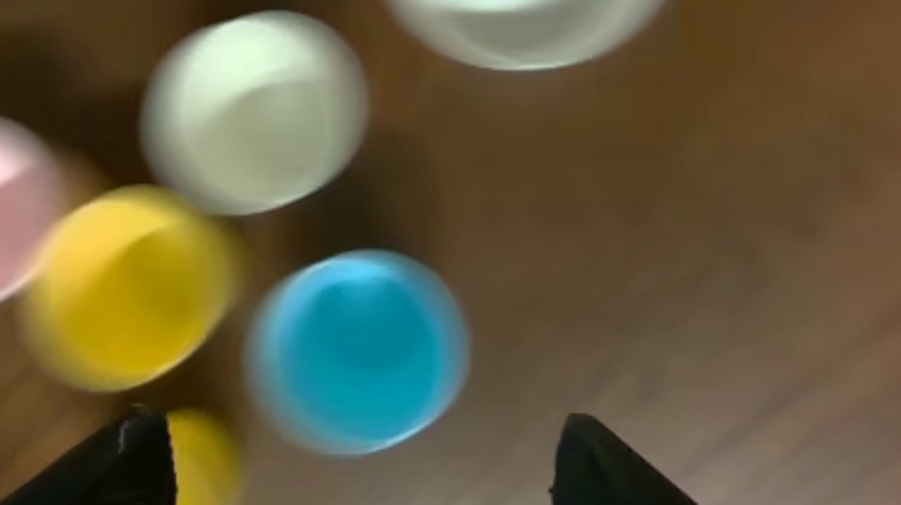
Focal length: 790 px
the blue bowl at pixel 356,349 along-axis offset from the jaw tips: 25 centimeters
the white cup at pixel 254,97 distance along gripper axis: 26 centimeters
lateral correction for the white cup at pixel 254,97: 4 centimeters to the left
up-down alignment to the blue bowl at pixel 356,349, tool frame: 16 centimeters down
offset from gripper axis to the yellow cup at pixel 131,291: 10 centimeters to the left / 11 centimeters down
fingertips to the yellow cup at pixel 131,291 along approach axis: 22 centimeters
